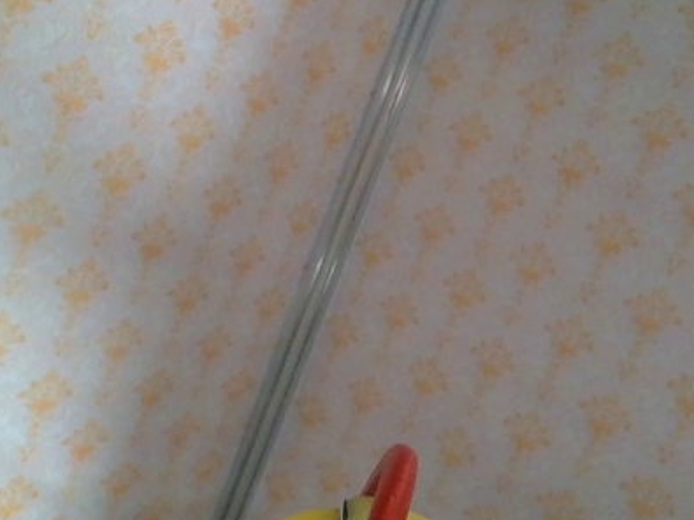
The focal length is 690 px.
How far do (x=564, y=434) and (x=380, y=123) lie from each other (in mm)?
451

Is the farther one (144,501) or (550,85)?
(144,501)

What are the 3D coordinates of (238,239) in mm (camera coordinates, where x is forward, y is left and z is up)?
(835, 131, 24)

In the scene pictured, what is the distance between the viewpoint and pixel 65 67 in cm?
59.8

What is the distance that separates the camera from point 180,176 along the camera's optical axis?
73.6 cm

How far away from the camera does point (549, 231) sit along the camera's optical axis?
80.5cm

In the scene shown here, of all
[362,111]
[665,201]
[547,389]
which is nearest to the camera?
[665,201]

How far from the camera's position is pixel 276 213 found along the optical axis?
0.872 meters

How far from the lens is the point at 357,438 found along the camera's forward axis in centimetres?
91.5

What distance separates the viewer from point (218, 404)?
92.1cm

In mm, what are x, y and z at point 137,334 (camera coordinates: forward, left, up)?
(771, 234, -84)

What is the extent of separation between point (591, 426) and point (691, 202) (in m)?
0.262

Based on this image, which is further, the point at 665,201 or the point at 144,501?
the point at 144,501

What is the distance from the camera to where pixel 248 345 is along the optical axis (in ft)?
3.030

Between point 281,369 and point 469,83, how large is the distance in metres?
0.458

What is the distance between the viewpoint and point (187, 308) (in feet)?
2.668

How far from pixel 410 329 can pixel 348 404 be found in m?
0.137
